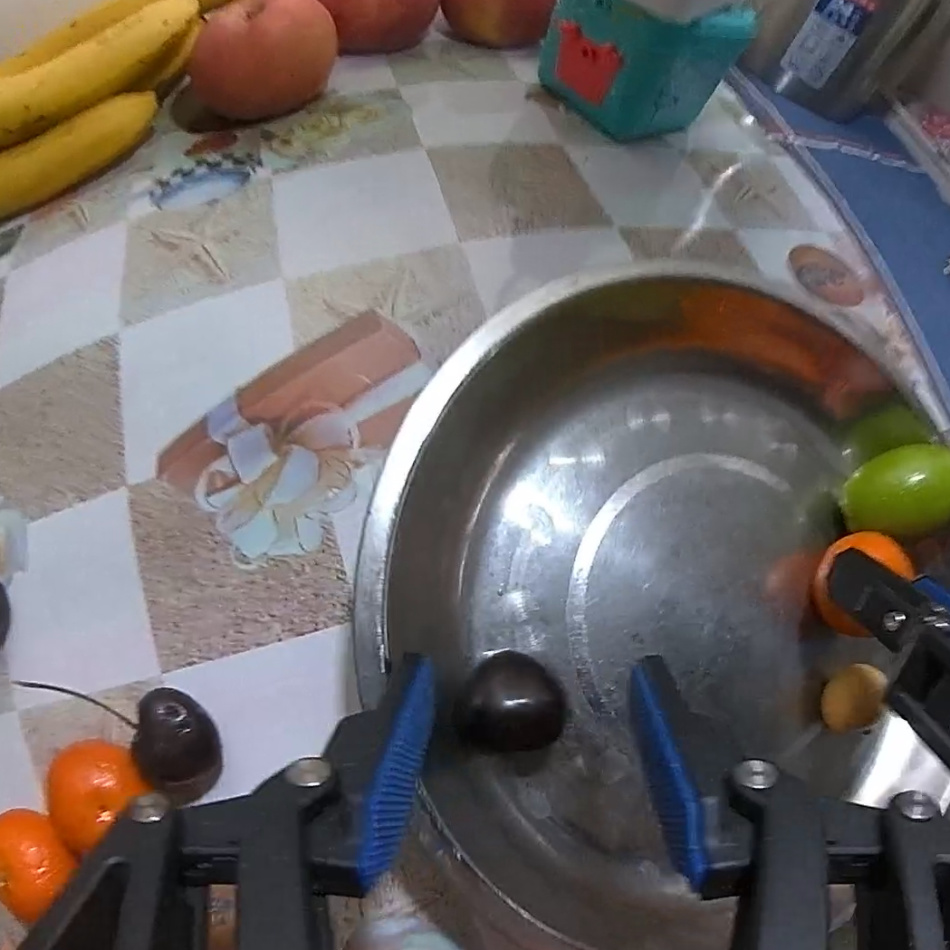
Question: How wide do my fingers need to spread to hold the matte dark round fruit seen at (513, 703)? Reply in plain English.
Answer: Close to 2.8 cm.

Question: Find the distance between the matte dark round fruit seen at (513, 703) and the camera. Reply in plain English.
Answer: It's 13.7 cm away.

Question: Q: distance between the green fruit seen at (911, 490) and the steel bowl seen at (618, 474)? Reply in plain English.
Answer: About 11.0 cm.

